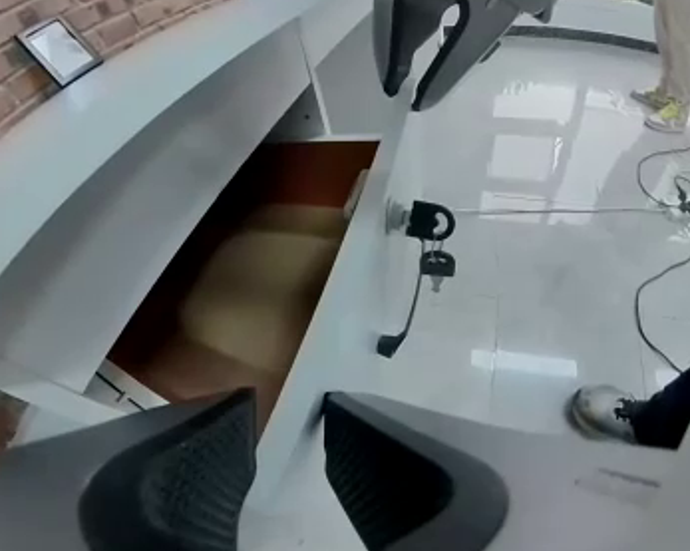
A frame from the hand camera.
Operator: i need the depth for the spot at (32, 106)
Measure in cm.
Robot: 31 cm.
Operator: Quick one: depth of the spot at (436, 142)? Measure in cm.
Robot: 119 cm.
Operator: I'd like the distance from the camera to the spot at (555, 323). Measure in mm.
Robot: 711 mm.
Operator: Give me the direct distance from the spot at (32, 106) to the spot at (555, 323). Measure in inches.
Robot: 49 in.
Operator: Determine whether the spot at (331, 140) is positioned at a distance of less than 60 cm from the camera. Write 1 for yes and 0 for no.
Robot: 1
